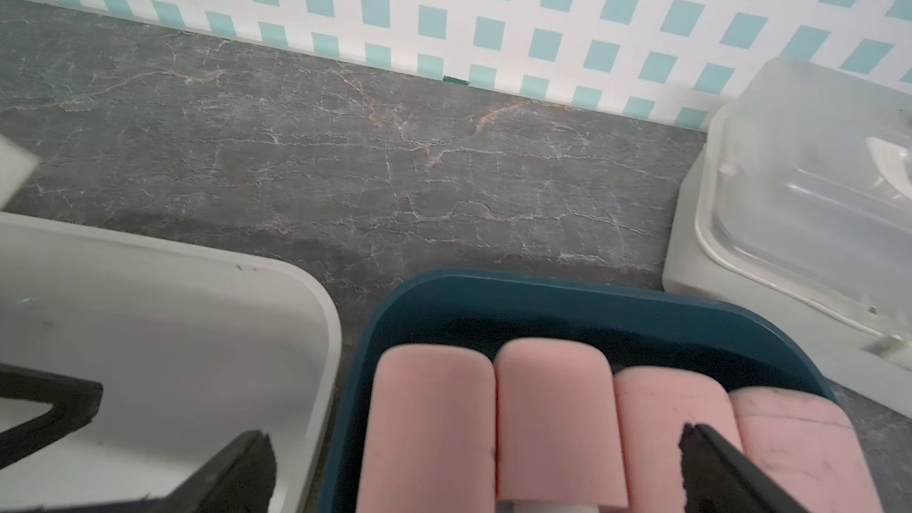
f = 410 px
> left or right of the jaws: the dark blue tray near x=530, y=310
right
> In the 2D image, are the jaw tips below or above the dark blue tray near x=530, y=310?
below
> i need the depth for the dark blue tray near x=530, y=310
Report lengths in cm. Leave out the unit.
24.8
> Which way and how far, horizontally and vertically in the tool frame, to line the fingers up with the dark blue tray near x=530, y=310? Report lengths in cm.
right 3.2 and down 6.4
